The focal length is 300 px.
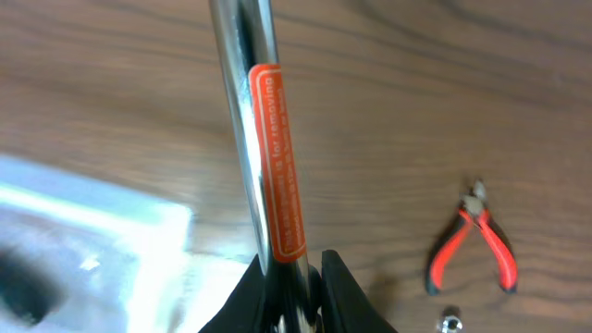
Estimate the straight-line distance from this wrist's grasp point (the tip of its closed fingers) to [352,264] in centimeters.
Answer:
20.4

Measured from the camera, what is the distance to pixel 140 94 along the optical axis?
0.889 ft

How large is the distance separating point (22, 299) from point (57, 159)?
0.14 m

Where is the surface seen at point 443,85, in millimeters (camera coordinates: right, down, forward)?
(132, -70, 263)

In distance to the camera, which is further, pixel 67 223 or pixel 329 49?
pixel 67 223

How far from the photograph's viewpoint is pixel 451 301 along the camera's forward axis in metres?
0.28

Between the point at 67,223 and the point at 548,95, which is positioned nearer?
the point at 548,95

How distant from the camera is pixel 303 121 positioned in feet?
0.89

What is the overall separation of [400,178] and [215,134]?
17.2 centimetres

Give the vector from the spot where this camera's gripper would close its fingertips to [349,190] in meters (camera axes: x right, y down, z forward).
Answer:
(0.051, -0.012, 0.180)

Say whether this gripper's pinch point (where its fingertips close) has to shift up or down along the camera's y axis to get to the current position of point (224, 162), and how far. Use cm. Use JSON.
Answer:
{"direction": "up", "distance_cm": 3.8}

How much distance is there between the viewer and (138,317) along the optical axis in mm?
293

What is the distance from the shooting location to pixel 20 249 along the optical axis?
289 mm

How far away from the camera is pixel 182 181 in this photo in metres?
0.28

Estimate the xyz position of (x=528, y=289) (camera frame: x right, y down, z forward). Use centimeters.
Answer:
(22.2, 11.8, 28.0)

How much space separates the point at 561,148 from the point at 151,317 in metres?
0.41

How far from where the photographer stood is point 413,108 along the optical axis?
266 mm

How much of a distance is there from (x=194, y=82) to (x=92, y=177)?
132mm

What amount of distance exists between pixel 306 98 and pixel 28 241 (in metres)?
0.30

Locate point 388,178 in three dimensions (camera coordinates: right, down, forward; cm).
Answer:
(8.7, 1.2, 27.3)

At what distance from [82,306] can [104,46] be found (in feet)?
0.82

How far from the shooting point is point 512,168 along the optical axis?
26.9 cm

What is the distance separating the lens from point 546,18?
0.26 metres

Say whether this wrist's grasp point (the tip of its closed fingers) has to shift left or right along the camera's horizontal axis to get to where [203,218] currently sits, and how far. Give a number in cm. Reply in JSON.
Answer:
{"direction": "left", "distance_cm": 8.4}
